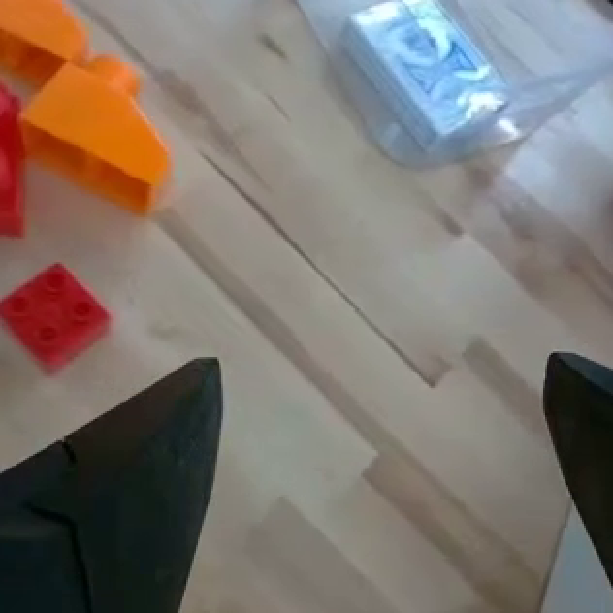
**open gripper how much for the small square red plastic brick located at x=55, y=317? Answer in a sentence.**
From the image, the width of the small square red plastic brick located at x=55, y=317 is estimated at 31 mm.

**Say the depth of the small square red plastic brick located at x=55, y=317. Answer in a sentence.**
The camera is separated from the small square red plastic brick located at x=55, y=317 by 249 mm.

